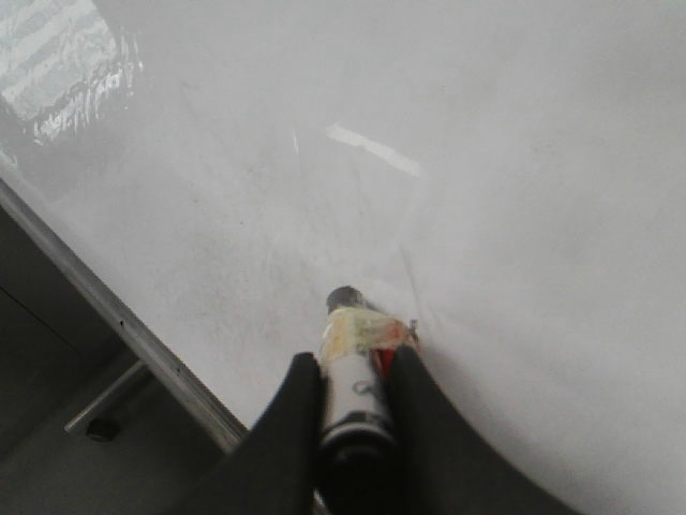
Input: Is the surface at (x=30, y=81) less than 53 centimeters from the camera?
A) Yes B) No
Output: A
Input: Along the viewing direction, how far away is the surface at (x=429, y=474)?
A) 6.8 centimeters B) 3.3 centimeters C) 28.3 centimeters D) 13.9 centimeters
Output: A
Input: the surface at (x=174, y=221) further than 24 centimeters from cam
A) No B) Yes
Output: B
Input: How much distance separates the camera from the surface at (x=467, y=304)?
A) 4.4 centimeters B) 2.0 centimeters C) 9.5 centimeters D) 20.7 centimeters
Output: D
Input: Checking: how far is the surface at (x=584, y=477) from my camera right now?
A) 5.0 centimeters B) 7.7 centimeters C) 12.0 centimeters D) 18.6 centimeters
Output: D
